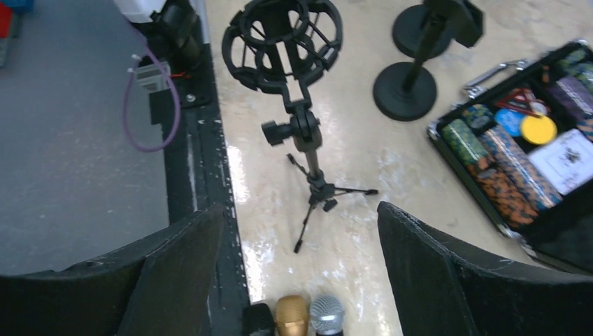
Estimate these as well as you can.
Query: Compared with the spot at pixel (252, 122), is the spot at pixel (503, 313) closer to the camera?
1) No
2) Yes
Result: 2
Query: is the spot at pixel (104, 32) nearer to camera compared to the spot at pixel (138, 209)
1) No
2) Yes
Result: 1
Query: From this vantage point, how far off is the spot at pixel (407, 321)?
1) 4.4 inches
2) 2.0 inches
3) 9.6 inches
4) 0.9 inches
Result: 1
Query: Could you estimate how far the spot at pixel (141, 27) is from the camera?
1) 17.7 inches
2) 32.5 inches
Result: 1
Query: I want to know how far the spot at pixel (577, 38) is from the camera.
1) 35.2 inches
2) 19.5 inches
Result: 2
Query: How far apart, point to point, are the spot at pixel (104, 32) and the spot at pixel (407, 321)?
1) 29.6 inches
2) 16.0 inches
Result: 1
